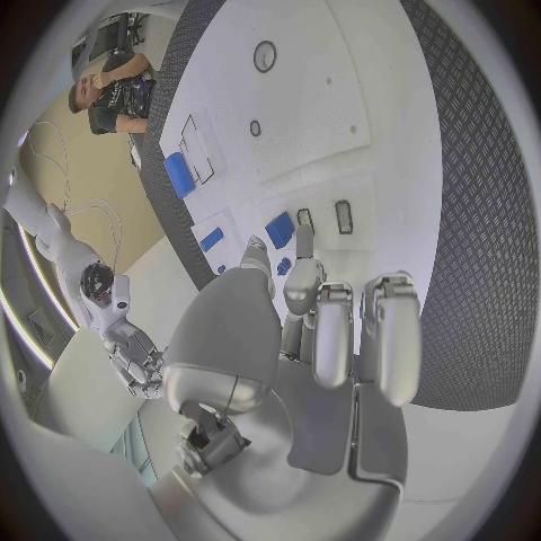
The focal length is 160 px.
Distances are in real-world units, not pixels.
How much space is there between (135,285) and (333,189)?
148.3cm

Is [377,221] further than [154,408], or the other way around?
[154,408]

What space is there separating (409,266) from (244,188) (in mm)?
174

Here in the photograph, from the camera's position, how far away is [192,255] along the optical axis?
0.433 metres

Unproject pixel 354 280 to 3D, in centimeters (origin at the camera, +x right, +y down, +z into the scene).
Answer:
(8.2, 0.5, 14.1)

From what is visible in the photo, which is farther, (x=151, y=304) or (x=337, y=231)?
(x=151, y=304)

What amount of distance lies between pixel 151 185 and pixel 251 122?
1.531 ft

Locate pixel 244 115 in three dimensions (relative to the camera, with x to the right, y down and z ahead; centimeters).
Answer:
(-2.6, -11.3, 10.7)

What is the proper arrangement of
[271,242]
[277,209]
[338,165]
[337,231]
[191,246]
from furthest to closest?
[191,246] → [271,242] → [277,209] → [337,231] → [338,165]

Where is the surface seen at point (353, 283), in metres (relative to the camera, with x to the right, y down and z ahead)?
(0.083, 0.008, 0.144)

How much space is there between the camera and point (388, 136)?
0.063m

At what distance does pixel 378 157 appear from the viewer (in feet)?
0.242

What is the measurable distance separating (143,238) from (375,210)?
1.531 meters

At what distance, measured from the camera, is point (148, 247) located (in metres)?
1.075

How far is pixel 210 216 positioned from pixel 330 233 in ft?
0.647

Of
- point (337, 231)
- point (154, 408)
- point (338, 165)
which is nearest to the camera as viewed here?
point (338, 165)

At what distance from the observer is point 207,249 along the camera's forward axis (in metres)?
0.203

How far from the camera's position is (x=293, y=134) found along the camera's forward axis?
9.5 centimetres

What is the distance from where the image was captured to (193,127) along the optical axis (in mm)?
130

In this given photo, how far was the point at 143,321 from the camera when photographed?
0.995m

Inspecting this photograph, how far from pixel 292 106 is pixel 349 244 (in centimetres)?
9.7

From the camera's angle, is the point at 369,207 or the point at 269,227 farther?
the point at 269,227

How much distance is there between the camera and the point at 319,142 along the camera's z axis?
0.089 m
